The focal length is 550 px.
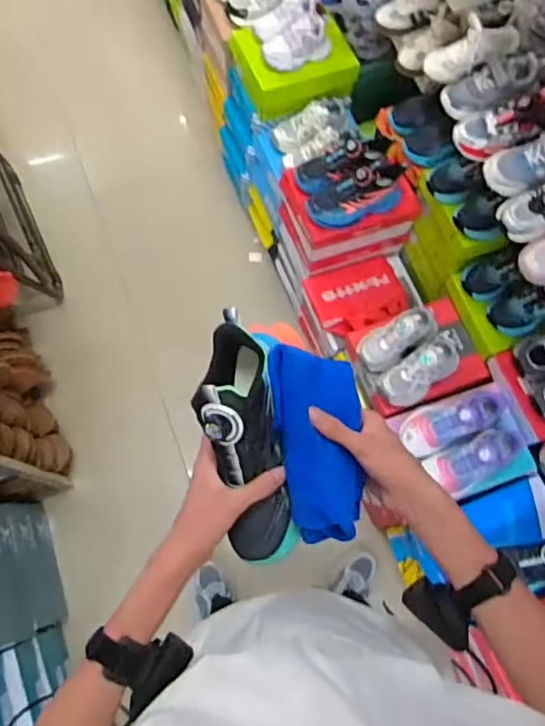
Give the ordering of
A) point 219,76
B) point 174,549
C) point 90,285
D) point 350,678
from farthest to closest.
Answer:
point 90,285 > point 219,76 > point 174,549 > point 350,678

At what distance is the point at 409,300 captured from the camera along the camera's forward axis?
1.446 metres

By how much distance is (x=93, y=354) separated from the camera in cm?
180.6

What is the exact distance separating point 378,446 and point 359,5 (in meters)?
1.206

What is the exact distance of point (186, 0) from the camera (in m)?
1.721

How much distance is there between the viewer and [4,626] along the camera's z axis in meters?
1.214

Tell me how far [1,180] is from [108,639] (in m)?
1.679

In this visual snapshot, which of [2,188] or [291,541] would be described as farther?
[2,188]

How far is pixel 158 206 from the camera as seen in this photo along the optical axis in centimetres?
193.6

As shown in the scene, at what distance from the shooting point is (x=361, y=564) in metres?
1.529

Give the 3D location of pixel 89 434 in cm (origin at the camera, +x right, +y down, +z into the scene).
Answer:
(-57.7, 22.5, 174.7)

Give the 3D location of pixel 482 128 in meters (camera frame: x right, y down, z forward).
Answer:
(0.409, -0.456, 1.078)

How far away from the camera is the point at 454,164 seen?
1237 millimetres

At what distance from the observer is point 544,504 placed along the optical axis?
3.975 ft

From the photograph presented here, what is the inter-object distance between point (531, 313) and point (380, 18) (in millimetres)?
777

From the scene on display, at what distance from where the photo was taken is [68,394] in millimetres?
1771

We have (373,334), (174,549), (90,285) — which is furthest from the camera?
(90,285)

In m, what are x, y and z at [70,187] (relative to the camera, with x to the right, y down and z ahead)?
(-0.706, -0.616, 1.938)

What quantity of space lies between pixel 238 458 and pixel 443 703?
0.869ft

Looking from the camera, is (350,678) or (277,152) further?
(277,152)

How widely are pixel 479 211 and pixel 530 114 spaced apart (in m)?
0.207

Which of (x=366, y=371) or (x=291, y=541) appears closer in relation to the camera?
(x=291, y=541)

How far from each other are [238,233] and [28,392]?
86.0cm
